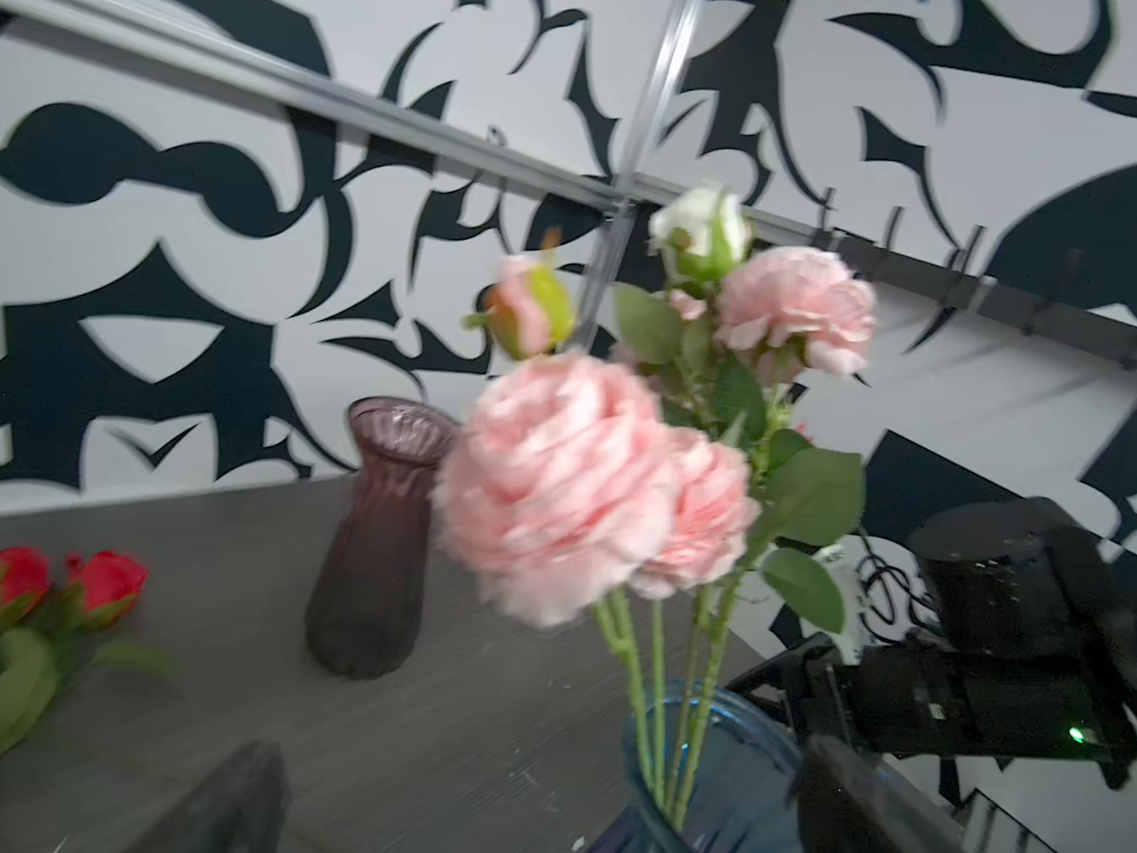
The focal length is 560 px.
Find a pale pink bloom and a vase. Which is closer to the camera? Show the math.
Pale pink bloom: at (560, 487), depth: about 14.0 cm
Vase: at (364, 613), depth: about 47.1 cm
Comparison: 14.0 < 47.1
Answer: pale pink bloom
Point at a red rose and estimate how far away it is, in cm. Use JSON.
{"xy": [112, 575], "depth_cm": 44.9}
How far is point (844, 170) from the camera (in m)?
0.674
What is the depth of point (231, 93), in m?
0.521
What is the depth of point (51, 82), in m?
0.442
